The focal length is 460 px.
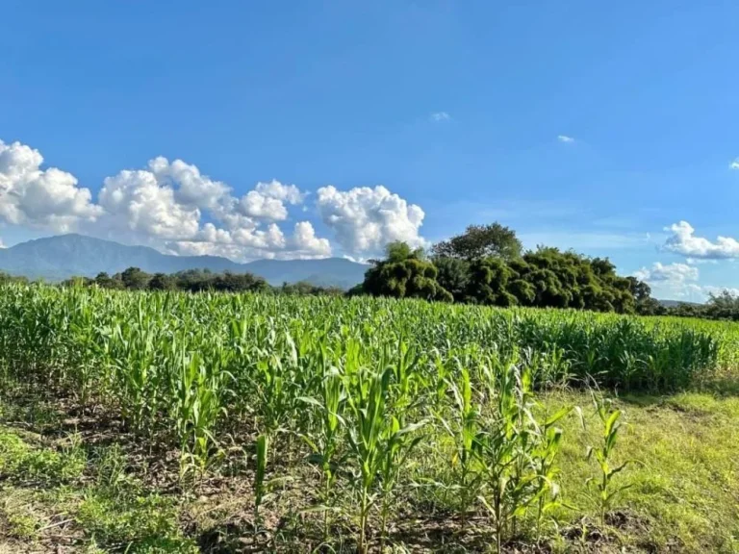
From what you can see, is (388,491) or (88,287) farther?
(88,287)

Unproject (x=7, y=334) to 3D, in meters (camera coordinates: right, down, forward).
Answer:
(-4.79, 0.76, 6.14)

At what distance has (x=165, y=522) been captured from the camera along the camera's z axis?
2.76 metres

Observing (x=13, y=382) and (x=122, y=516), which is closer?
(x=122, y=516)

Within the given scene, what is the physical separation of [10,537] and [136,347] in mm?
1842

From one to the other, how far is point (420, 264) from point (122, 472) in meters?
27.1

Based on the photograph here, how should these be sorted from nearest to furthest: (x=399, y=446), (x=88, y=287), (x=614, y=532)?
(x=399, y=446) → (x=614, y=532) → (x=88, y=287)

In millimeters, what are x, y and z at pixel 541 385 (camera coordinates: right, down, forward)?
(2769, 1745, 7480)

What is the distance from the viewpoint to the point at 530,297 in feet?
103

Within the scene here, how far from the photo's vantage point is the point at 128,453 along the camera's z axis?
3.99 meters

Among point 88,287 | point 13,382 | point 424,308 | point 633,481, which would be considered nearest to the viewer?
point 633,481

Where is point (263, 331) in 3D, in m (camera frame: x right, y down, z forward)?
(-1.28, 0.65, 5.59)

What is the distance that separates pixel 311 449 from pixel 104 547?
1.75 m

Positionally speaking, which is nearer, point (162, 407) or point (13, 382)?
point (162, 407)

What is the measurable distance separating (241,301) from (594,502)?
7.73 meters

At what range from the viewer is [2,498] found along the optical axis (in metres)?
3.07

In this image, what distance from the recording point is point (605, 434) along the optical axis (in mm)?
3027

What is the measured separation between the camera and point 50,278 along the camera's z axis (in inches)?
400

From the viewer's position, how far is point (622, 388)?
29.2ft

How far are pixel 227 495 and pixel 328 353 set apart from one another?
1.34 m

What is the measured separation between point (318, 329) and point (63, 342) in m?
2.96

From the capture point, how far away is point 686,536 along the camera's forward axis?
3.03 m

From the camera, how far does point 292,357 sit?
3844 mm
